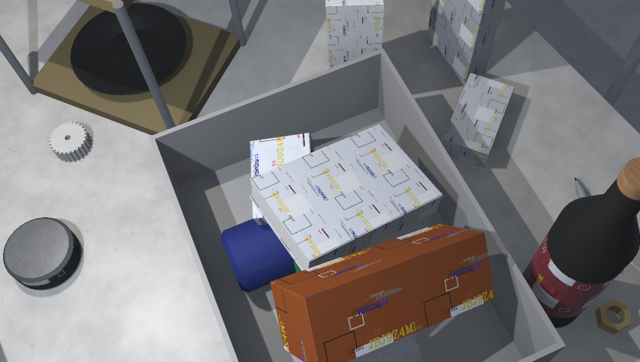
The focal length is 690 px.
<question>Calculate the distance from the book at [343, 197] to the can at [41, 253]. Answer in inches. Round it. Write numbers in words.</question>
<answer>Fifteen inches.</answer>
<question>Calculate the distance from the box at [477, 119] to the nut at [617, 309]. Answer in inches. Round it. Write numbers in words.</question>
<answer>Eleven inches.</answer>
<question>Calculate the distance from the spot at [601, 25] to the spot at [393, 77]. Answer in inches. Round it. Write numbers in words.</question>
<answer>Fifty-three inches.</answer>
<question>Calculate the distance from the spot at [397, 342] to the spot at [439, 287]. Answer in inches. Round it. Write numbers in words.</question>
<answer>Four inches.</answer>
<question>Calculate the distance from the spot at [13, 10] to the spot at [13, 62]. Answer in inches. Round it. Write numbers in words.</question>
<answer>Seven inches.</answer>
<question>Checking: how far is the nut at [617, 309] from my camera right now, in inches? Round it. Write numbers in words.</question>
<answer>Thirty-one inches.</answer>
<question>How far from the camera would you say the can at [41, 253] is, in inches? Round it. Write numbers in words.</question>
<answer>Thirty-two inches.</answer>
<question>What's the range from the camera to the box at [477, 119], in inches? Round it. Write numbers in words.</question>
<answer>Thirty-five inches.</answer>
